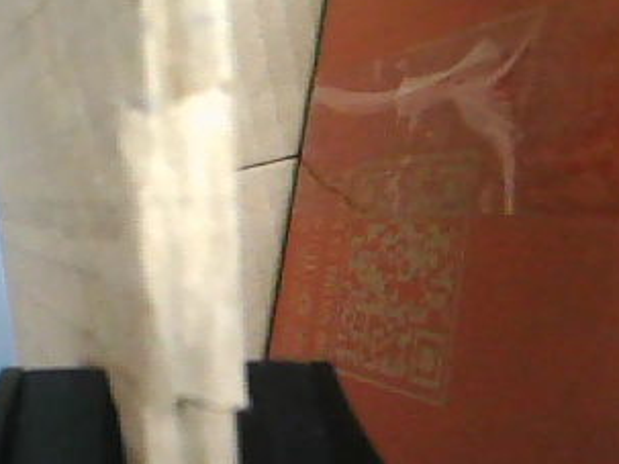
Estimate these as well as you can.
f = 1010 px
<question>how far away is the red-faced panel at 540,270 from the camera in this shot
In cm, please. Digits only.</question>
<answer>20.3</answer>
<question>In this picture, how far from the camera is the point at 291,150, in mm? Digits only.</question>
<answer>280</answer>
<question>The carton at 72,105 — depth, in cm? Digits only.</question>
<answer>10.3</answer>
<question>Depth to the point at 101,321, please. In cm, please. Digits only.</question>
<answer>10.0</answer>
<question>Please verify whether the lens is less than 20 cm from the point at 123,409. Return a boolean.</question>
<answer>true</answer>
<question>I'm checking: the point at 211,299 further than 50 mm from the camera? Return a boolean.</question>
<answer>true</answer>
